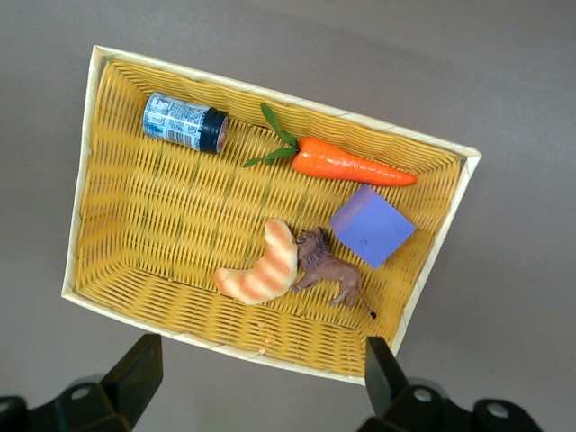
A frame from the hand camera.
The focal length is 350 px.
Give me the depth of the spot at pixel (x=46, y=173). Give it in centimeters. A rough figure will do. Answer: 42
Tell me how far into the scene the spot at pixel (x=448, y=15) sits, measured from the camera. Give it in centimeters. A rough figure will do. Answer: 37
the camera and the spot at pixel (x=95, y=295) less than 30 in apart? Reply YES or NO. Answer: YES
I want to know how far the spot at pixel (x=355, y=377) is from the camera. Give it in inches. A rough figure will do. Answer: 16
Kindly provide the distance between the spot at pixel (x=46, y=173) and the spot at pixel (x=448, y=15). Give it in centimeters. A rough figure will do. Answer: 50
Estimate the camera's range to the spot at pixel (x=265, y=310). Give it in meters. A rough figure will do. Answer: 0.45
